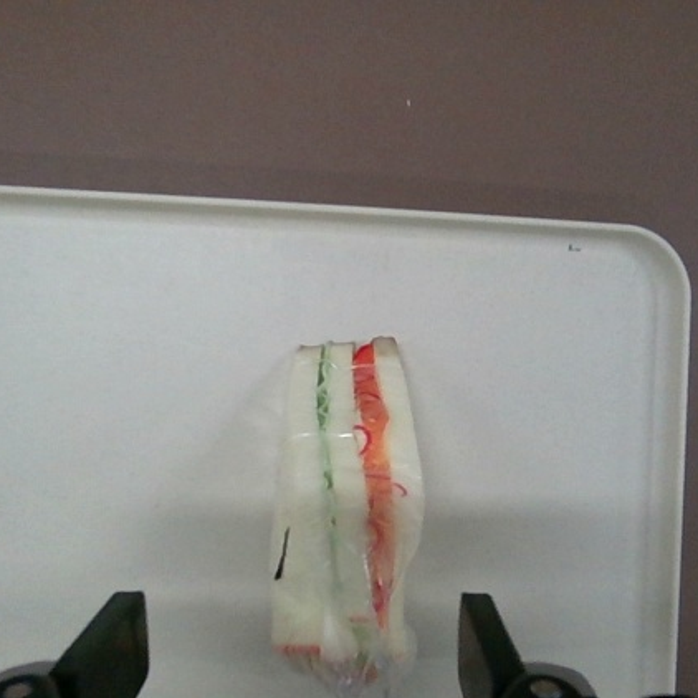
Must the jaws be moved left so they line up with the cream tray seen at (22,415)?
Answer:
Yes.
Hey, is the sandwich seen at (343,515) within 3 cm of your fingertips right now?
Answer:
No.
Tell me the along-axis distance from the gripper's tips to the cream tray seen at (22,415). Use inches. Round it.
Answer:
About 5 in.
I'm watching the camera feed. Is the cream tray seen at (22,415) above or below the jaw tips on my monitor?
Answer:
Above.
